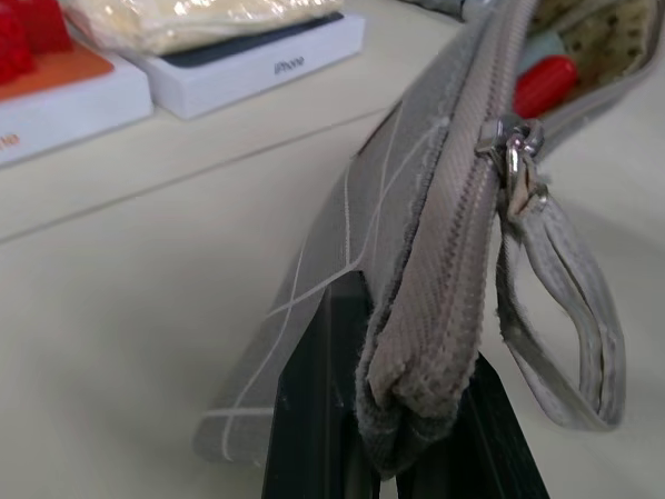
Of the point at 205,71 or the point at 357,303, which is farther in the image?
the point at 205,71

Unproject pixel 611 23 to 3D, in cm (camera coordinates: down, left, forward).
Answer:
(-6.4, -7.9, 12.4)

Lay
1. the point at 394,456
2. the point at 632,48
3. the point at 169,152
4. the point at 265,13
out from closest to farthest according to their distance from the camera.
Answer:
the point at 394,456 < the point at 632,48 < the point at 169,152 < the point at 265,13

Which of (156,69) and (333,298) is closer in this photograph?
(333,298)

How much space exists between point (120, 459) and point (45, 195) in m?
0.146

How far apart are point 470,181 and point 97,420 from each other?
5.30 inches

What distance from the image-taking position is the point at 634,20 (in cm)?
12.1

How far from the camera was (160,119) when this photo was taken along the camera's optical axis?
0.271 metres

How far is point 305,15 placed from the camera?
0.321 m

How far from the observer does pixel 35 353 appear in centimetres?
15.3

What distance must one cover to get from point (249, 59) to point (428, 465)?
284mm

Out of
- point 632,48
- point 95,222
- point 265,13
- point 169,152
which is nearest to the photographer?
point 632,48

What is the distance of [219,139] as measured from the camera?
263 mm

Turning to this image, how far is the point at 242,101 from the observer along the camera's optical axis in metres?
0.295

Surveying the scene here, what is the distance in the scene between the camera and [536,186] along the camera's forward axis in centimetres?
6.7

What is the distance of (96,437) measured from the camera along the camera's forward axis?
13.3 cm

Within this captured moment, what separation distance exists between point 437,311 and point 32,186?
23.0 cm

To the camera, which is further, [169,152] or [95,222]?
[169,152]

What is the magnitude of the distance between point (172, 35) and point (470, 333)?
274 mm

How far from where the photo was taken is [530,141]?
0.068 m

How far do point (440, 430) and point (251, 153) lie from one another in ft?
0.728

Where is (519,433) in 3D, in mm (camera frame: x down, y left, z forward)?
(25, -25, 59)

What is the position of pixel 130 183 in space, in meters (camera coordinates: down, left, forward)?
(-0.034, 0.104, 0.226)
